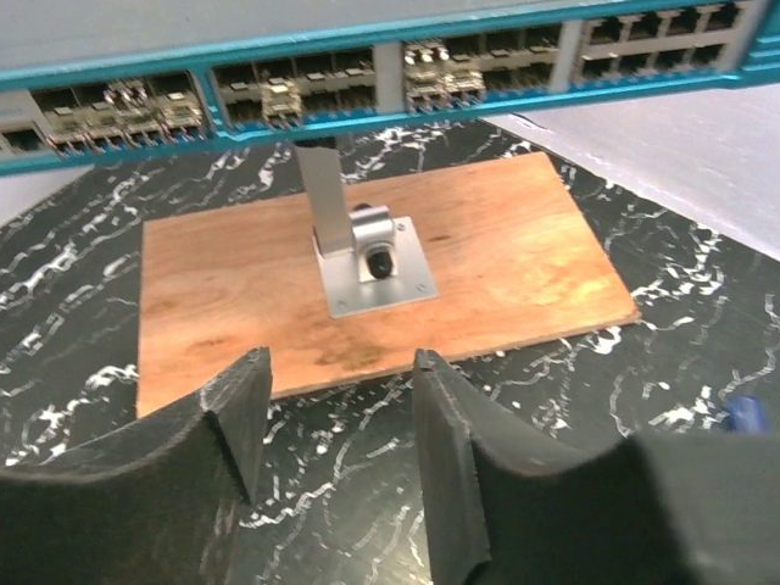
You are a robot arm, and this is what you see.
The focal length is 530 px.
Question: If horizontal pixel positions are counted from the image's left edge, is the blue handle located at (747, 417)'s value larger or smaller than the gripper's?
Answer: larger

Question: To close the gap between the silver metal bracket located at (374, 268) and the port located at (607, 31) by moving only the silver metal bracket located at (374, 268), which way should the arm slide it in the image, left or right?
Answer: right

Question: Is `depth(the port located at (607, 31)) - depth(the silver metal bracket located at (374, 268))` negative or positive?
Answer: negative

Question: A cursor meant for the silver metal bracket located at (374, 268) was placed on the port located at (607, 31) by mistake. Which direction, as seen in this photo, corrects it: right or left?
Answer: left

